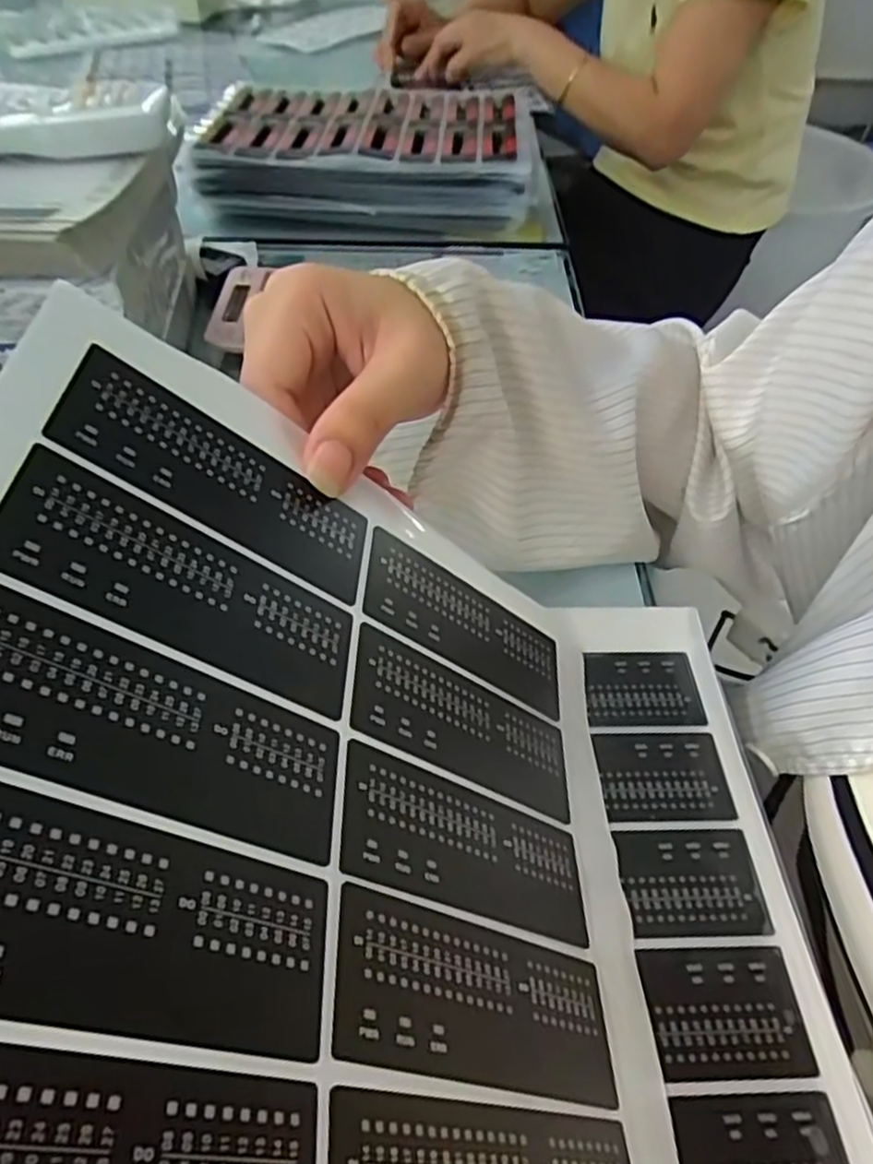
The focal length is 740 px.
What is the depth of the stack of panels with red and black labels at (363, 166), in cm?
66.5
